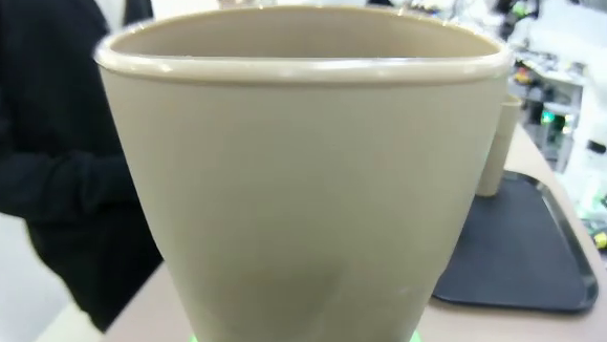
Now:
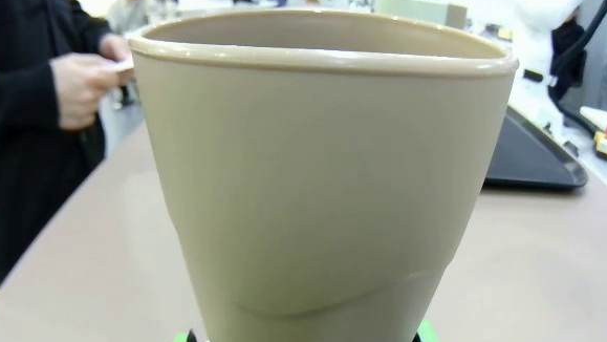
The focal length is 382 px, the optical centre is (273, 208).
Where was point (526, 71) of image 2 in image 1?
[592, 142]
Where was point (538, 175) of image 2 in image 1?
[548, 292]
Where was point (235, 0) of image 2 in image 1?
hidden
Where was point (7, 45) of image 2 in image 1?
[100, 127]
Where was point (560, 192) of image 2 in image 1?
[563, 312]
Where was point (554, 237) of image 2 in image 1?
out of view
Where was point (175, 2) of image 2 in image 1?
hidden
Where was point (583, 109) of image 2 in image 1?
out of view
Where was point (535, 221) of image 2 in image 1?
out of view
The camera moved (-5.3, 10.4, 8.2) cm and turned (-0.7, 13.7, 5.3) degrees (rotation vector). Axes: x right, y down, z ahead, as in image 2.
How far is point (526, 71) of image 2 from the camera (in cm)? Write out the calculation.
Match in image 1: (592, 142)
Lens distortion: too large to triangulate
Estimated depth: about 73.4 cm
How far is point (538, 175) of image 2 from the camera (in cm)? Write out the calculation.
Match in image 1: (548, 292)
Lens distortion: too large to triangulate
Estimated depth: about 35.0 cm
